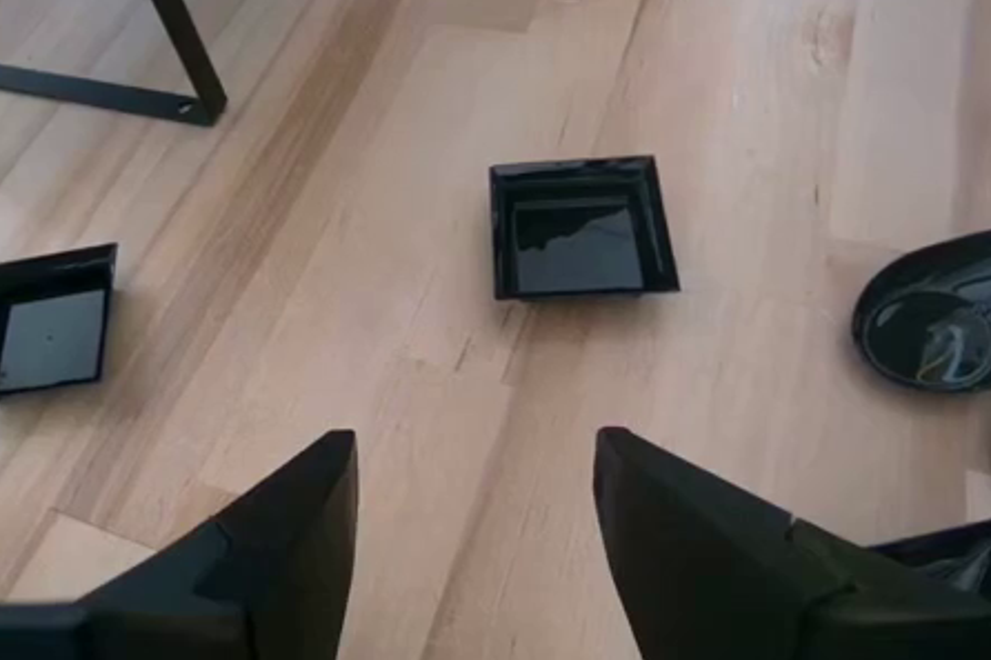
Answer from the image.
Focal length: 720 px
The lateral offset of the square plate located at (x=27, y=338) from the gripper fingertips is 16 cm left.
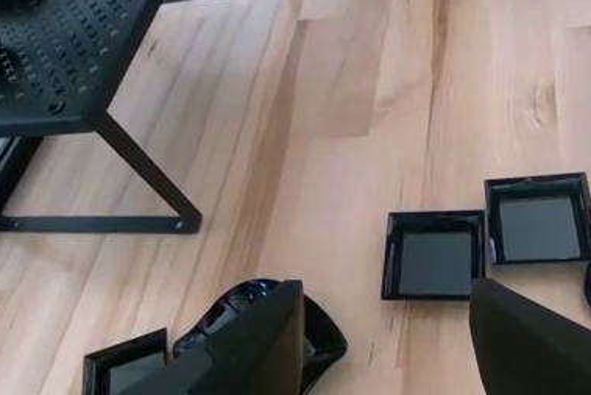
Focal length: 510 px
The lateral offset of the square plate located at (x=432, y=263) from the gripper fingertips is 4 cm right.
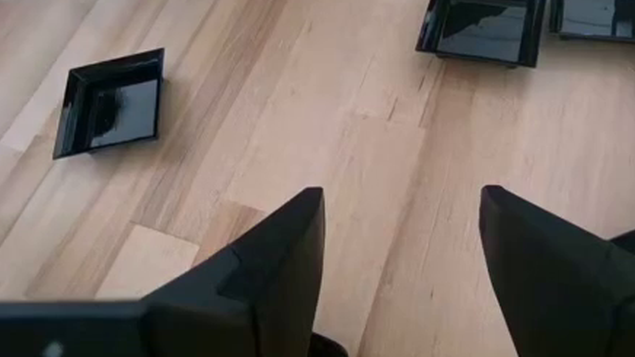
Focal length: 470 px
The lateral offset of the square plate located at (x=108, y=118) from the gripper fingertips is 16 cm left.
